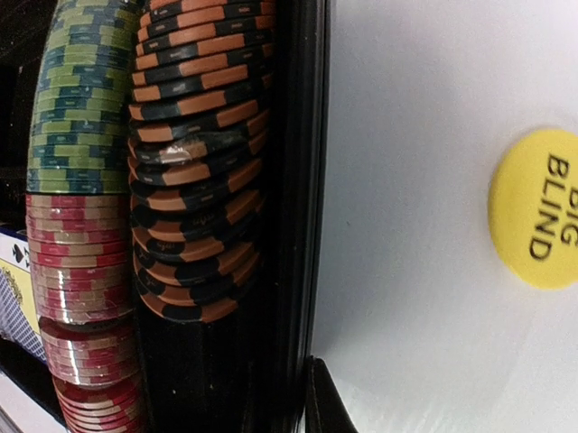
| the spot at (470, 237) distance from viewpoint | 3.2 inches |
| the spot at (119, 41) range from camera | 2.6 inches |
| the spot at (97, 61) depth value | 2.5 inches |
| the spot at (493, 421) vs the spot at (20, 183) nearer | The spot at (493, 421) |
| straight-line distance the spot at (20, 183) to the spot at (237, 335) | 5.4 inches |
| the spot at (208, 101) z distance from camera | 2.2 inches |
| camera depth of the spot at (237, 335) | 3.4 inches |
